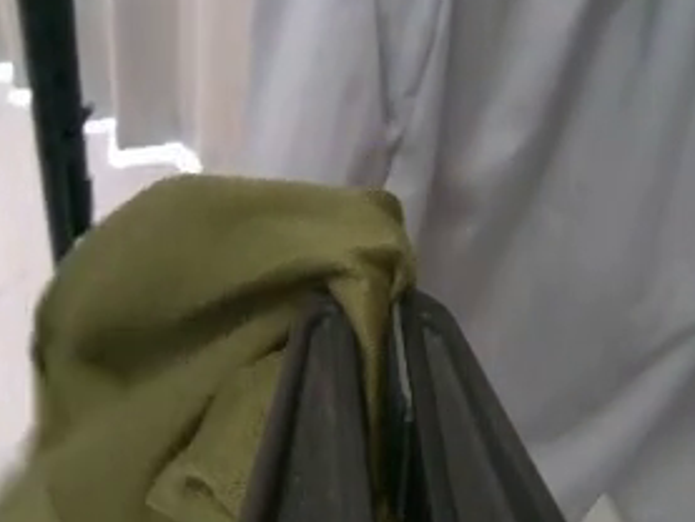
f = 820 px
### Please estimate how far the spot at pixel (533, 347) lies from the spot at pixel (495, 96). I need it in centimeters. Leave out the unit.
17.2

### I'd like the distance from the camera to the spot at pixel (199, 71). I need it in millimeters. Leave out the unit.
1503

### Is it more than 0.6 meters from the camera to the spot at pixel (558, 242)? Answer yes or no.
no

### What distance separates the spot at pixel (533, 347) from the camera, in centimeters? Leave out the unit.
50.3

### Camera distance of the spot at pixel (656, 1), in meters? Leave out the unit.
0.384

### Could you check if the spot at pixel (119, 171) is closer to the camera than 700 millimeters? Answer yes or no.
no

